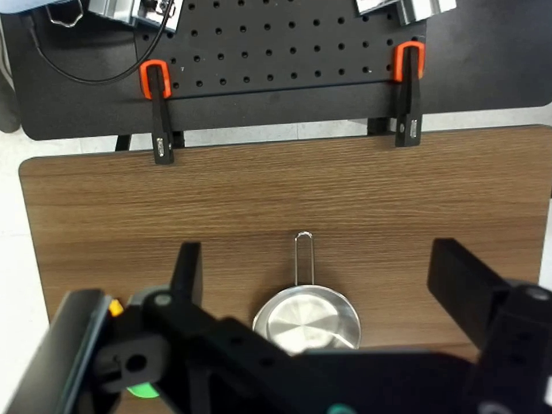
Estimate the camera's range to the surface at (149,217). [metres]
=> About 0.494 metres.
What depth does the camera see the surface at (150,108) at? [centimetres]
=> About 45.7 centimetres.
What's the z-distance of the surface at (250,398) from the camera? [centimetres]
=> About 8.2 centimetres.
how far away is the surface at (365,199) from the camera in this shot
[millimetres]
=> About 509 millimetres.
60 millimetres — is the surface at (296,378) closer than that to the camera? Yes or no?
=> No.
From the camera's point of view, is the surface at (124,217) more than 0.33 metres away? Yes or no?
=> Yes.
